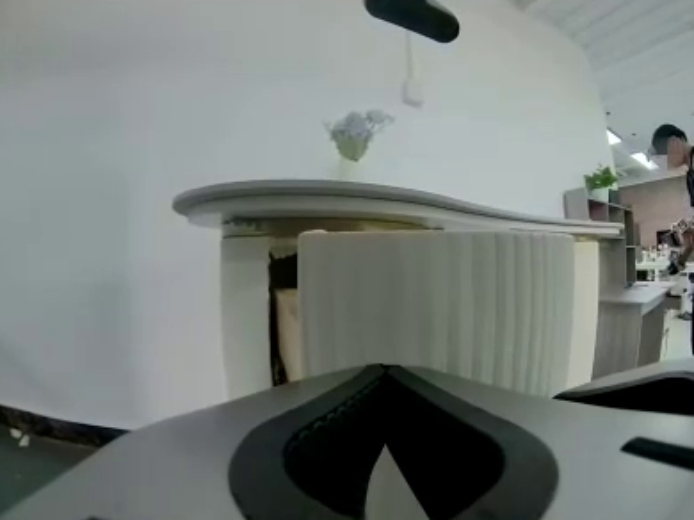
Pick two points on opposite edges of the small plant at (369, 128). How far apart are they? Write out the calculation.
Real span ≈ 16.7 cm
Edge pixels: (336, 145), (392, 117)
Span in the image = √((392 − 336)² + (145 − 117)²) = 63 px
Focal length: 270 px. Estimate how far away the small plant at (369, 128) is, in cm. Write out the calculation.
Depth = focal length × real span ÷ span in the image = 270 × 16.7 ÷ 63 = 71.6 cm
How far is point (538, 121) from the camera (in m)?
1.404
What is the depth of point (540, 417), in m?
0.061
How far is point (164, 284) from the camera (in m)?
0.672
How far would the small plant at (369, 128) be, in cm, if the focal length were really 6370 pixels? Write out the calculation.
Depth = focal length × real span ÷ span in the image = 6370 × 16.7 ÷ 63 = 1688.6 cm
